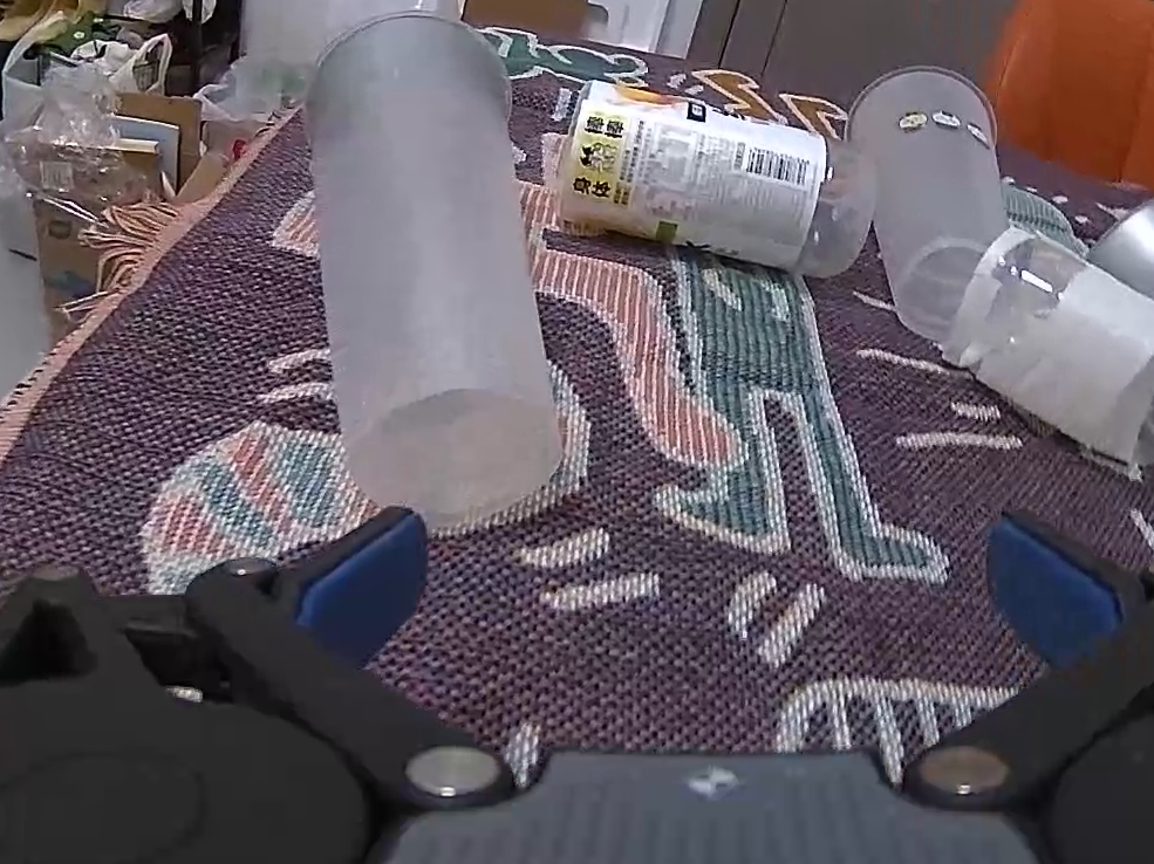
Operator: If this photo were converted to a disparity image with closer points shown lighter, which would be lighter, the labelled bottle at <649, 163> or the tall cup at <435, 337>?
Robot: the tall cup
Operator: To touch the tall cup, would the camera have to travel farther than the labelled bottle at <649, 163> is from it?
Robot: no
Operator: Which way should I push the labelled bottle at <649, 163> to get it farther from the tall cup: left or right, from the camera's view?
Robot: right
Operator: From the camera's spot, on which side of the tall cup should I tell someone to look for the labelled bottle at <649, 163>, left or right?
Robot: right
